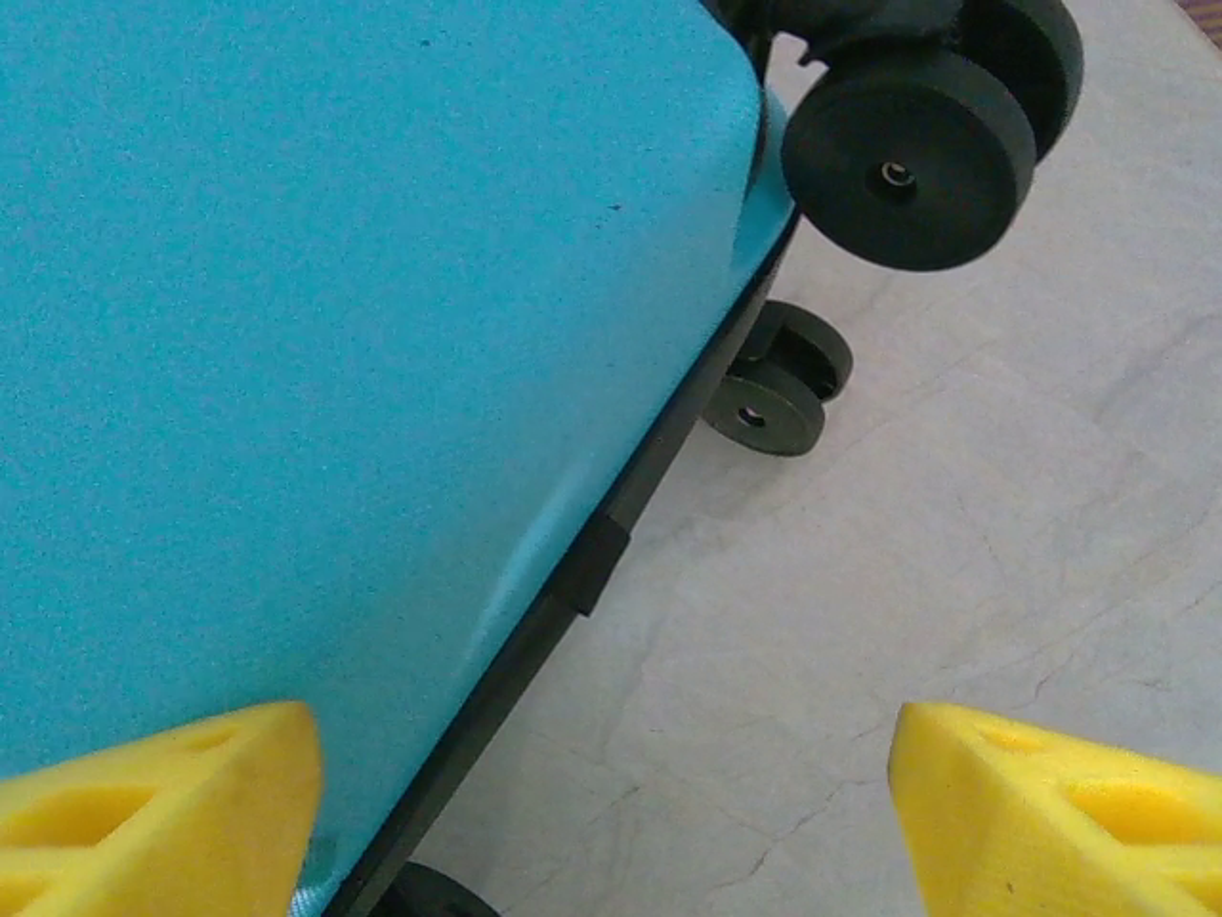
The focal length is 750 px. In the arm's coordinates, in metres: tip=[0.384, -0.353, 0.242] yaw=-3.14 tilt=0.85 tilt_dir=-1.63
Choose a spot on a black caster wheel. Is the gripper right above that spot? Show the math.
Black caster wheel: pixel (430, 887)
Spot straight below the gripper: (568, 761)
Offset right in the picture ~ -0.050 m
Offset up in the picture ~ -0.042 m
Picture right, in the arm's axes = (cos(yaw), sin(yaw)) = (cos(-3.14), sin(-3.14)) = (-1.000, -0.002)
Picture up, in the arm's axes = (-sin(yaw), cos(yaw)) = (0.002, -1.000)
Move = offset right * picture right + offset up * picture up = -0.050 * (-1.000, -0.002) + (-0.042) * (0.002, -1.000) = (0.050, 0.042) m
New position = tip + move = (0.384, -0.353) + (0.050, 0.042) = (0.434, -0.311) m
Distance to move = sqrt(0.050**2 + 0.042**2) = 0.065 m
Lined up (within 0.02 m)? 0.065 >= 0.02, so no
